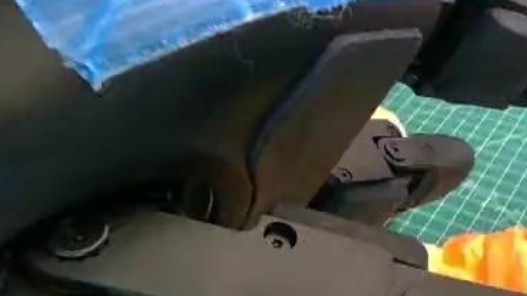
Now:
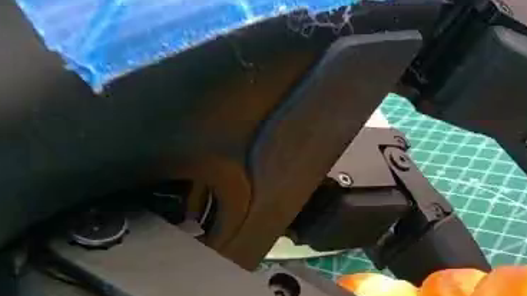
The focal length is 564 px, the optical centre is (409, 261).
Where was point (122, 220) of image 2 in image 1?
on the gripper
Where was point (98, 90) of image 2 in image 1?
on the gripper
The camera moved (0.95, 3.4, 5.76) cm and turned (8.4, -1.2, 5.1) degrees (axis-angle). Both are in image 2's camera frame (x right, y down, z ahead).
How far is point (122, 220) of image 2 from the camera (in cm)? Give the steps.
Same point in image 1: it moves with the camera, so can't triangulate
Estimated depth ~ 6.0 cm
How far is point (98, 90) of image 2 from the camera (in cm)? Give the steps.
Same point in image 1: it moves with the camera, so can't triangulate
Estimated depth ~ 5.0 cm
